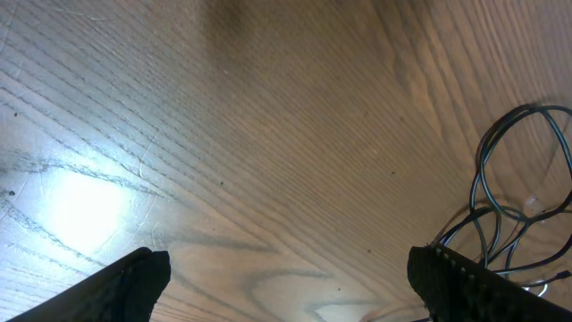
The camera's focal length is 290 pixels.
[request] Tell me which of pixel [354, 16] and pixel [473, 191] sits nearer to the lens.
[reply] pixel [354, 16]
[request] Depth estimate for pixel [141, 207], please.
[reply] 8.2 inches
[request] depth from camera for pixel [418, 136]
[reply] 10.5 inches
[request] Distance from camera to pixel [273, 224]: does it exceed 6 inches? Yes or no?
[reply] yes
